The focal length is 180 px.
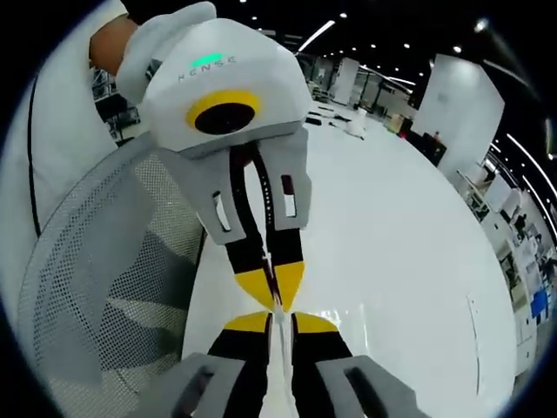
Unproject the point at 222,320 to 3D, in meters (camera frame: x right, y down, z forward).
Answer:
(-0.066, 0.114, 0.184)

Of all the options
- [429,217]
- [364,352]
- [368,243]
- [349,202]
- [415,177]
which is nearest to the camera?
[364,352]

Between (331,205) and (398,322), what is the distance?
247 mm

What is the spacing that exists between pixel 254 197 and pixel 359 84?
6.158 m

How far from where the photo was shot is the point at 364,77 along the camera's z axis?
3851 mm

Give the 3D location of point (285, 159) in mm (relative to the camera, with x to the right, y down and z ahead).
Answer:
(4, -37, 105)

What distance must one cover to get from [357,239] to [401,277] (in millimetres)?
111

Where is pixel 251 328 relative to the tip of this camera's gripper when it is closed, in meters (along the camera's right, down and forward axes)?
(-0.025, -0.001, -0.044)

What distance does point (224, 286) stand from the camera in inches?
8.40

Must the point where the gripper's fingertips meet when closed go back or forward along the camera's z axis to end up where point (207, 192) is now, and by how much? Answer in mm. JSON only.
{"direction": "back", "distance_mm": 18}

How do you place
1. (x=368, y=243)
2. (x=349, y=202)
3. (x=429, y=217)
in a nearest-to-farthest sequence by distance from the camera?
1. (x=368, y=243)
2. (x=349, y=202)
3. (x=429, y=217)

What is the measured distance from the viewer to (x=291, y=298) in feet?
0.426

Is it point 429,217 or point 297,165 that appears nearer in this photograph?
point 297,165

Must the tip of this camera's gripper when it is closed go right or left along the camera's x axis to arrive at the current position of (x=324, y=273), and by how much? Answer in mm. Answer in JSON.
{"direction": "right", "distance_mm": 53}

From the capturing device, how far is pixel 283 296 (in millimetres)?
129

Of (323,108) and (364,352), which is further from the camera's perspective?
(323,108)

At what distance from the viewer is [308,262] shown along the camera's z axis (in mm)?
257

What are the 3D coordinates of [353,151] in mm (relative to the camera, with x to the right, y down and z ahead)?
(266, -256, 584)

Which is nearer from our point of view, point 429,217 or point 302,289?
point 302,289

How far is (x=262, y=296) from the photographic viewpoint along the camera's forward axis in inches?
5.09

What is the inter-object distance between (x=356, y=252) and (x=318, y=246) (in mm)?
67

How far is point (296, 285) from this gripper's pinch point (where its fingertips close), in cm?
1.0

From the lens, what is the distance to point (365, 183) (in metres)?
0.441

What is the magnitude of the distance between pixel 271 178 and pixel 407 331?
293 millimetres

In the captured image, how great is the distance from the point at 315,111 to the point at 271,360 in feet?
3.682

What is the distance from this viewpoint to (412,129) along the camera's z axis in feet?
6.575

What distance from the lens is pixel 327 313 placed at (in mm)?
210
